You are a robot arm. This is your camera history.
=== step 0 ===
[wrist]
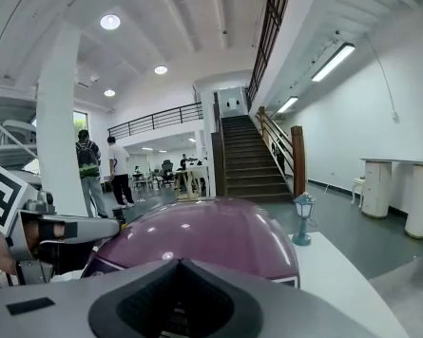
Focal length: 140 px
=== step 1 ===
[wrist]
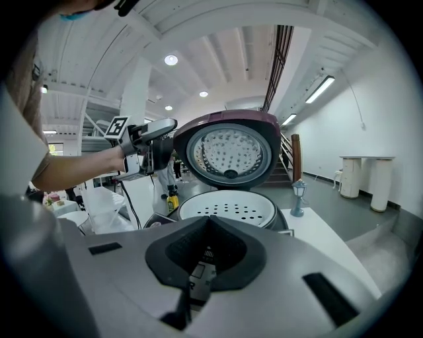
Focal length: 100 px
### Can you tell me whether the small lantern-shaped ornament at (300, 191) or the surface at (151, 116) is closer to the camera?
the small lantern-shaped ornament at (300, 191)

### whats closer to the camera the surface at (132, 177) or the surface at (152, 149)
the surface at (132, 177)

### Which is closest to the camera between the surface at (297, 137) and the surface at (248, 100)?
the surface at (297, 137)

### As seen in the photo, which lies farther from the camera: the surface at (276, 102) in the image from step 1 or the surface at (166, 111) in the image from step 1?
the surface at (166, 111) in the image from step 1

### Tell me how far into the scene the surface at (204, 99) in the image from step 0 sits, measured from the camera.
2.56m

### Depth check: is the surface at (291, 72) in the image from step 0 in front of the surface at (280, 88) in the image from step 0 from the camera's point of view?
yep

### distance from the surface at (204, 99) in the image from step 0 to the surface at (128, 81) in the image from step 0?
6.57m

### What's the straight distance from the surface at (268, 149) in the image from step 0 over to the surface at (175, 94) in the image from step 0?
5.42m

